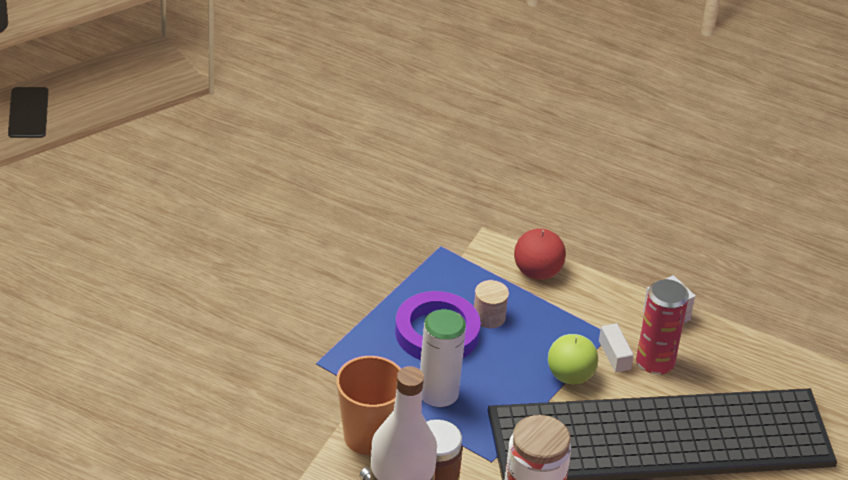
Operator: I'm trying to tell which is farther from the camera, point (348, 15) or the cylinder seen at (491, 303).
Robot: Point (348, 15)
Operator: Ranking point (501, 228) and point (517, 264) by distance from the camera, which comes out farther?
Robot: Point (501, 228)
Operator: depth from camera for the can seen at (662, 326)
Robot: Roughly 2.82 m
